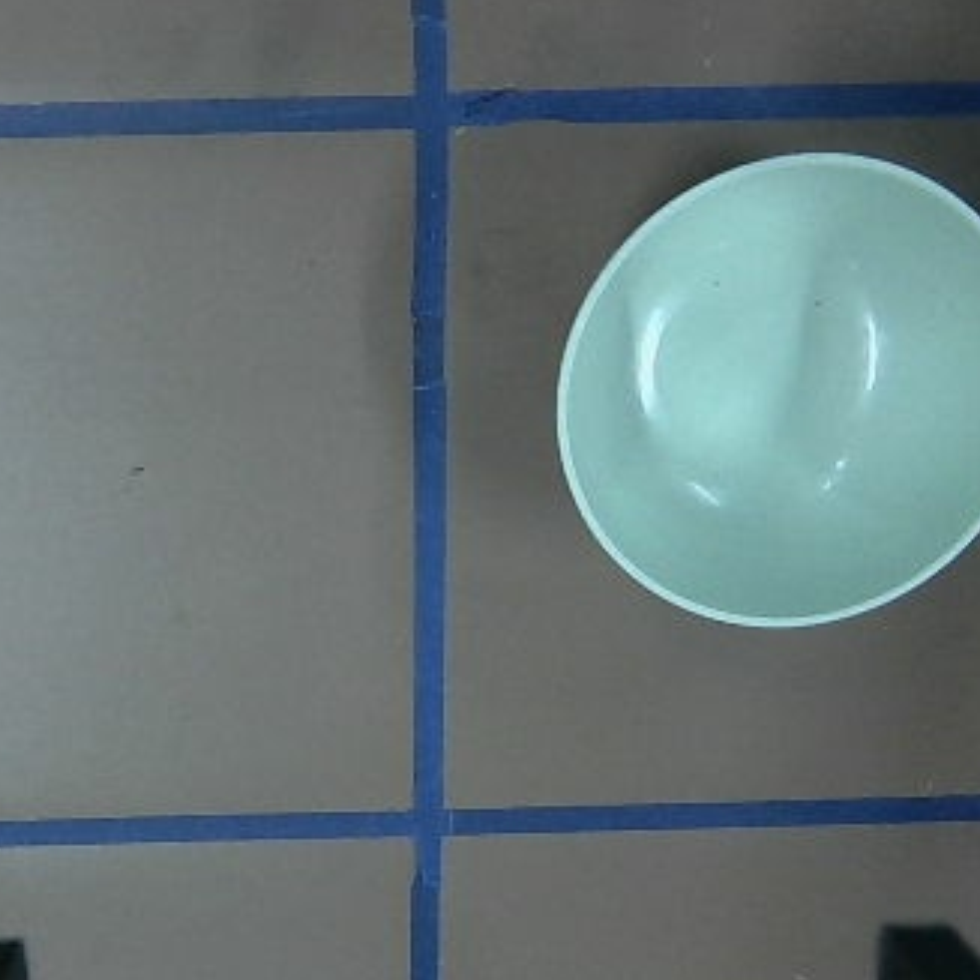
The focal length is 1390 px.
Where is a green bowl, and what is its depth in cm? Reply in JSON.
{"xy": [798, 394], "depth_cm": 44.2}
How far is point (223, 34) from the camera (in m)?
0.411
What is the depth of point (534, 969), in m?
0.500
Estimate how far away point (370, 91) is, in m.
0.416
